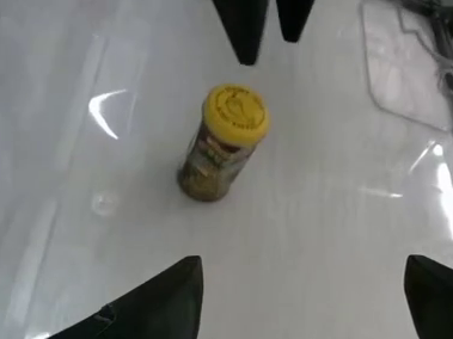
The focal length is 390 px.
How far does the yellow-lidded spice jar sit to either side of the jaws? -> 41 millimetres to the left
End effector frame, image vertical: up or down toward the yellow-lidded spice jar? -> up
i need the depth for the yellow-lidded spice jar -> 267 millimetres
